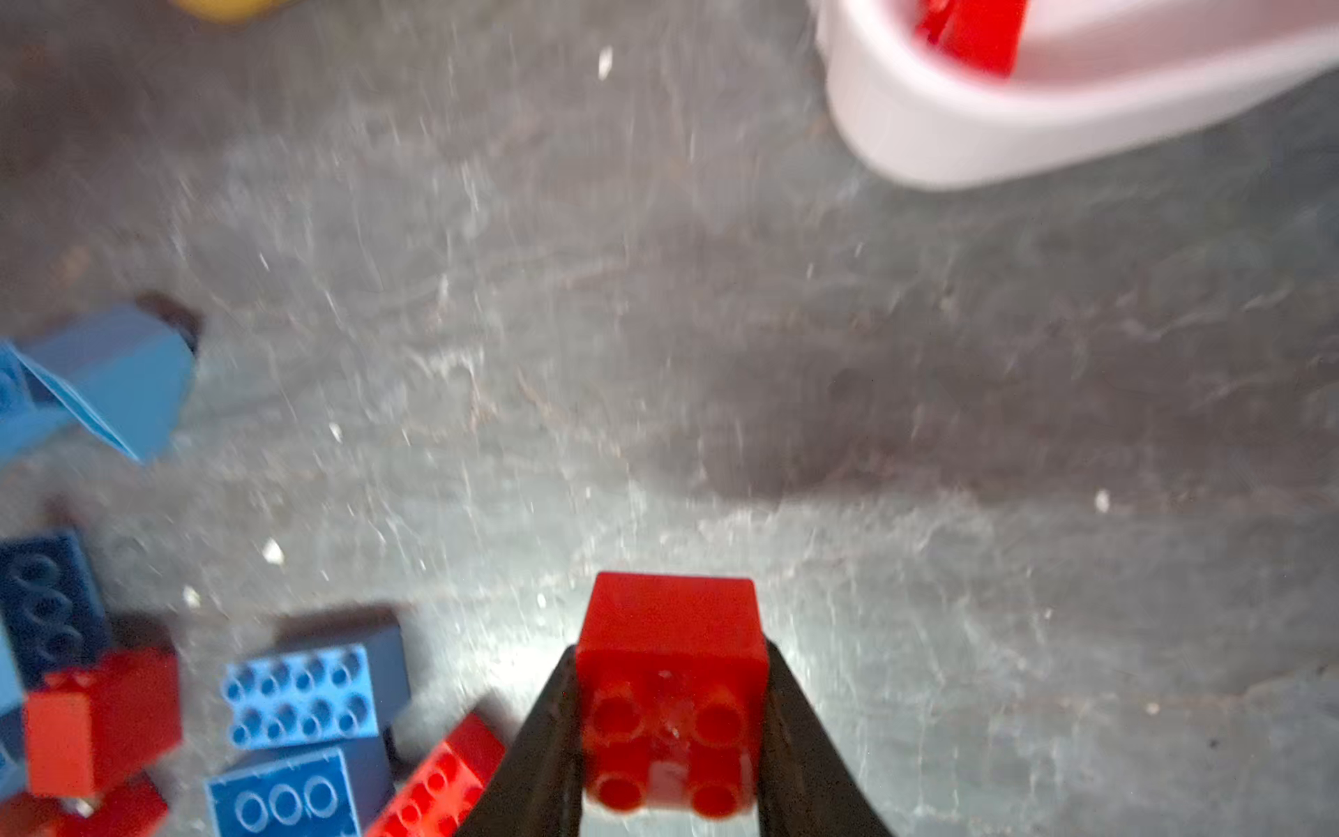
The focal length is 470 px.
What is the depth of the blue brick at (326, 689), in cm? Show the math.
Real size ≈ 6.8 cm
Edges: (231, 705), (406, 676)
Size in pixels = √((406 - 231)² + (705 - 676)²) = 177 px
Distance from the camera = focal length × real size / size in pixels = 470 × 6.8 / 177 = 18.1 cm
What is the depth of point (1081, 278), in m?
0.16
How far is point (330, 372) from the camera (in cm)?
20.5
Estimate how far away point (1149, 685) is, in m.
0.16
